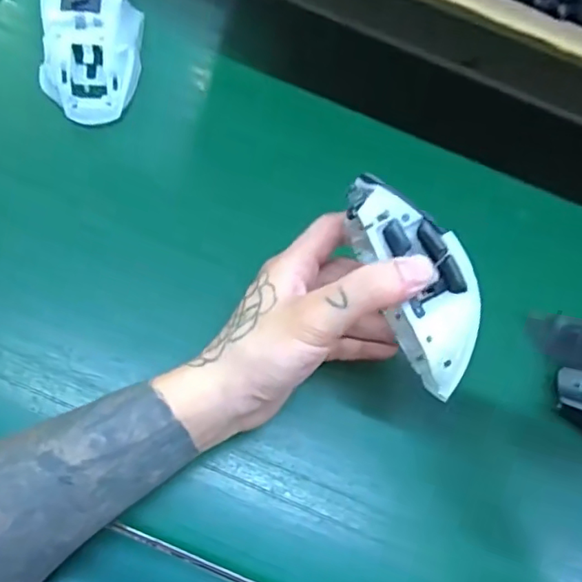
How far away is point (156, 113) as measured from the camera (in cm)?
40.8

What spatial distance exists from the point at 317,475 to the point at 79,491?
0.147 meters

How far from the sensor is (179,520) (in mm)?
297

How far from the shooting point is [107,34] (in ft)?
1.290

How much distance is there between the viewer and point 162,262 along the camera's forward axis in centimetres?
44.7

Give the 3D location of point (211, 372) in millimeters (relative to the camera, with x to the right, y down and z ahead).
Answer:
(-40, 43, 259)

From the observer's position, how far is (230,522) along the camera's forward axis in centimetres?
30.1

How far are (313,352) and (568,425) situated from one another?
0.697 ft

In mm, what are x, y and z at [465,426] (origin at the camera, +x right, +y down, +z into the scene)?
(119, 99, 374)

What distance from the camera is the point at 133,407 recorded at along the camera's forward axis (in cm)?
25.0

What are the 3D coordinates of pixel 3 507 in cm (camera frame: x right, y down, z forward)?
(-13.7, 10.3, 22.6)

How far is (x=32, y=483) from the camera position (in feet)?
0.762

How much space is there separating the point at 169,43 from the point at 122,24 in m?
0.046

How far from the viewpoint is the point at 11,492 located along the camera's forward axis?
229 millimetres

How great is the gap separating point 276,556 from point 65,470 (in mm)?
139

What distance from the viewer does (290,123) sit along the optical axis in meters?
0.433
